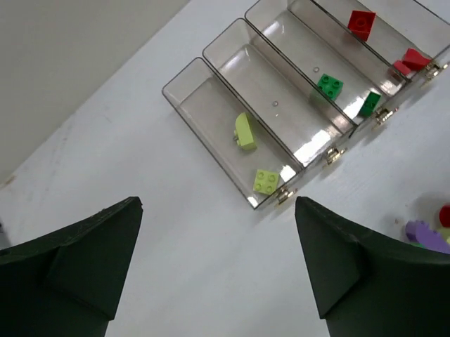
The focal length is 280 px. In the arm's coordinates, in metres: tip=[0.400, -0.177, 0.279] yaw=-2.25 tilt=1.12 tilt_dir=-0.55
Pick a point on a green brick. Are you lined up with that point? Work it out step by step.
Green brick: at (266, 180)
Spot straight below the gripper: (271, 220)
Offset right in the image ~ -0.003 m
Offset up in the image ~ 0.054 m
Image right, in the arm's axes = (cos(yaw), sin(yaw)) = (cos(-2.25), sin(-2.25)) = (-0.628, -0.778)
Image up, in the arm's axes = (-sin(yaw), cos(yaw)) = (0.778, -0.628)
Move = offset right * image right + offset up * image up = -0.003 * (-0.628, -0.778) + 0.054 * (0.778, -0.628) = (0.044, -0.032) m
New position = tip + move = (0.400, -0.177) + (0.044, -0.032) = (0.444, -0.209) m
Length of the move = sqrt(0.044**2 + (-0.032)**2) = 0.054 m
Lined up (within 0.02 m)? 0.054 >= 0.02, so no
